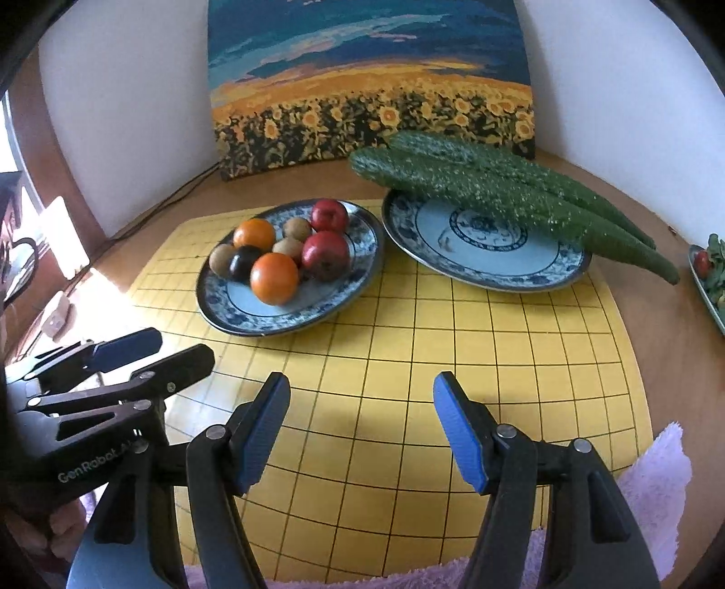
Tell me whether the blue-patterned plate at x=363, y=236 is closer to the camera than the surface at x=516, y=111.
yes
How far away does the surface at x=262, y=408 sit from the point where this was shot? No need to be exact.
9 centimeters
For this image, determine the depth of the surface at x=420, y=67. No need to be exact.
27 centimeters
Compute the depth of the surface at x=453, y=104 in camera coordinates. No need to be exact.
30 centimeters
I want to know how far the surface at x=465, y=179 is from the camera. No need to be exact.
18 centimeters
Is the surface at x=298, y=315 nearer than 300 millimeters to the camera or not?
yes
